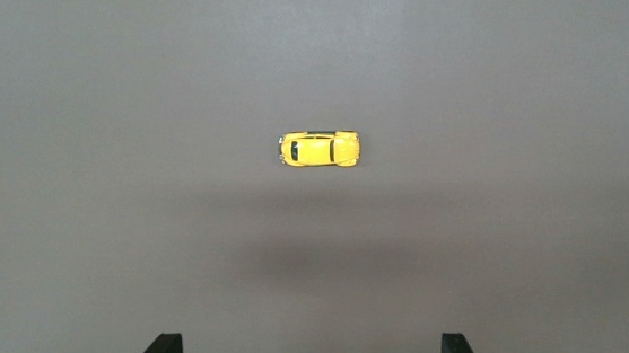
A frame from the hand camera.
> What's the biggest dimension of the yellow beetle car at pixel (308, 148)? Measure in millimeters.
107 millimeters
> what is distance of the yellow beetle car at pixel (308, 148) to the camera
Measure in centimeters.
57.3 centimeters
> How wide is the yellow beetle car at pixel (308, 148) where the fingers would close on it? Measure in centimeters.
4.5 centimeters
